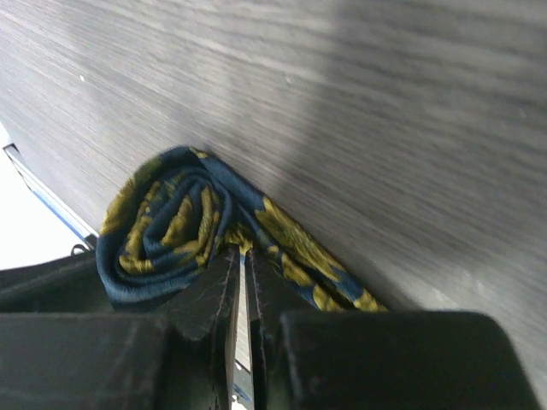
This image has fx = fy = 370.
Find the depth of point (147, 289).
About 119 mm.
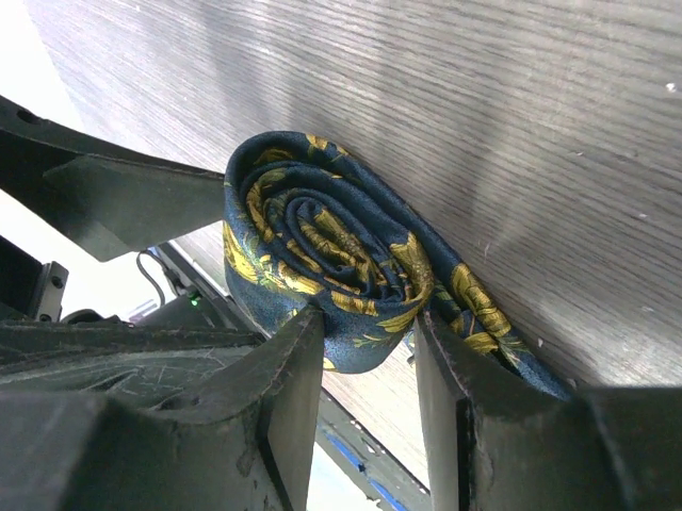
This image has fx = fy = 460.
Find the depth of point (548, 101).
About 93 mm.
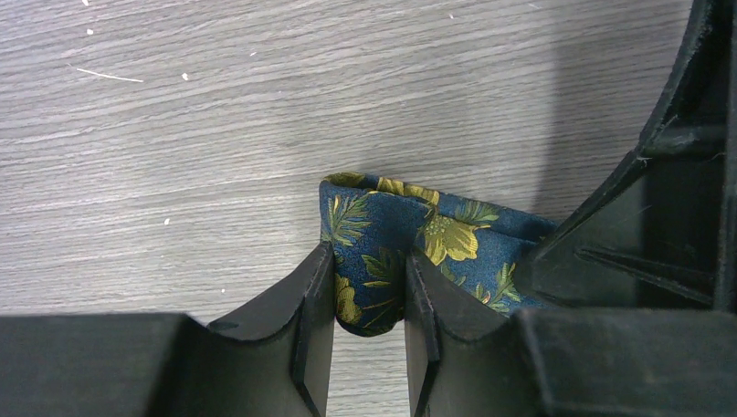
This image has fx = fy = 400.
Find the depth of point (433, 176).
About 179 mm.
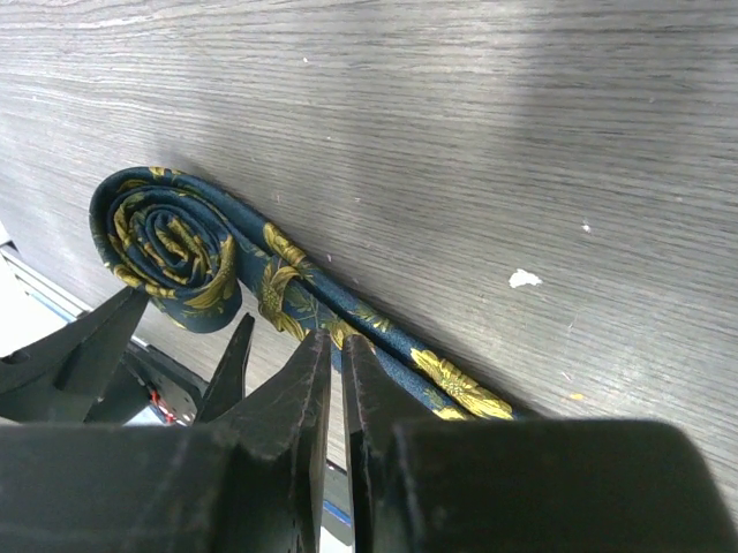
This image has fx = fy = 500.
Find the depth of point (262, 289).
About 219 mm.
